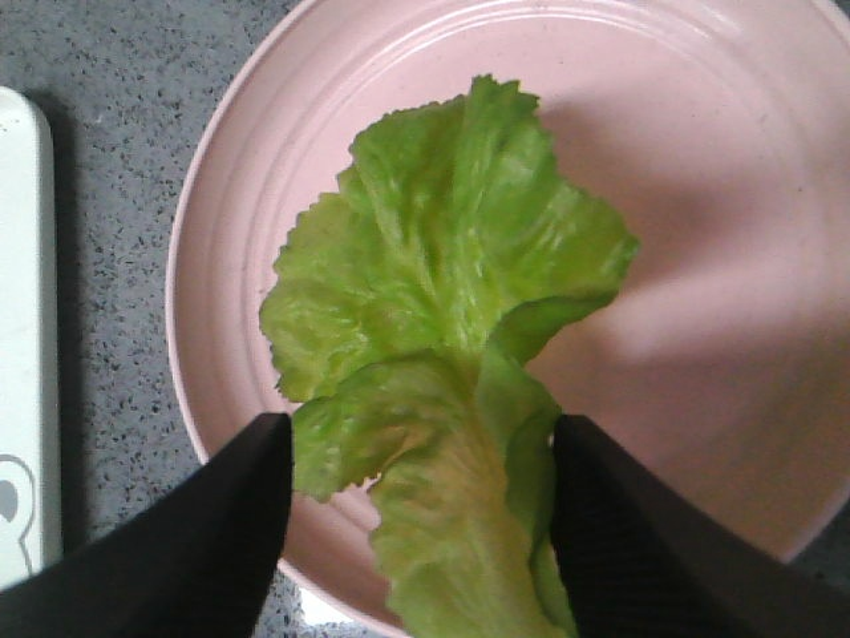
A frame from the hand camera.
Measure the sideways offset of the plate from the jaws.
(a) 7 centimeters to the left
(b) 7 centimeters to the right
(b)
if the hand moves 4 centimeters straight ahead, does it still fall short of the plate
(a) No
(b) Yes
(b)
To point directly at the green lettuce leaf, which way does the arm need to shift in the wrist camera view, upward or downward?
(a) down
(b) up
(b)
